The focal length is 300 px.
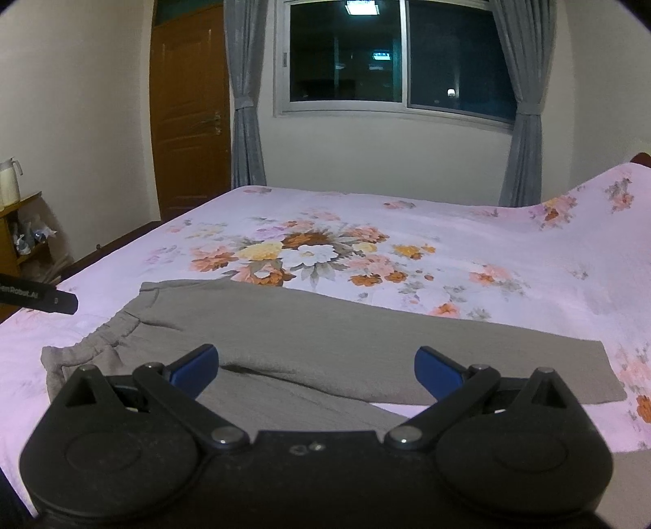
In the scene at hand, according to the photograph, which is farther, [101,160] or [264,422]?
[101,160]

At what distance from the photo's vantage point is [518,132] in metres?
1.414

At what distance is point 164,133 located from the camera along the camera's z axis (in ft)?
6.834

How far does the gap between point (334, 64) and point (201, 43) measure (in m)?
1.062

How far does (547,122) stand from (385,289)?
6.060 ft

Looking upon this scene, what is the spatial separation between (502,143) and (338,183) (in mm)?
1135

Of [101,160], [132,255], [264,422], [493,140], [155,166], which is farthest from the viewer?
[155,166]

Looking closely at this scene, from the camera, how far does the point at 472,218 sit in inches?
37.91

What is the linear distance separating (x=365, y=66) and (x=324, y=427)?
205.5 centimetres

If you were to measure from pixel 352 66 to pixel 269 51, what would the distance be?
1.926ft

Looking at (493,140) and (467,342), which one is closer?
(467,342)

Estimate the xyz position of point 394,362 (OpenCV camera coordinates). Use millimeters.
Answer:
(94, 108, 367)

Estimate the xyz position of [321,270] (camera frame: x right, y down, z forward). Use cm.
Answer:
(0.3, -1.3, 61.9)

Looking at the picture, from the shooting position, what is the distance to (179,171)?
220.0 cm

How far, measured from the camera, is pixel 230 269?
63.6 centimetres

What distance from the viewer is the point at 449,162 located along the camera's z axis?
5.561 feet

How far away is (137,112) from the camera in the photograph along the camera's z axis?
6.447 feet

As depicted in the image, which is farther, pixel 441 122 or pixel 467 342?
pixel 441 122

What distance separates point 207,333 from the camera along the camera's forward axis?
0.431 metres

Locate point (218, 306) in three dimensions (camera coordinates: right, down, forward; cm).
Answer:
(-17.3, 5.0, 49.5)

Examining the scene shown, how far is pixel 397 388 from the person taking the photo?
0.328 metres

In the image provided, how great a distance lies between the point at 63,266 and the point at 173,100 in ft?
5.014

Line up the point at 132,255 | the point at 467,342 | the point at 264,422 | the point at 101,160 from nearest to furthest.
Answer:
the point at 264,422
the point at 467,342
the point at 132,255
the point at 101,160
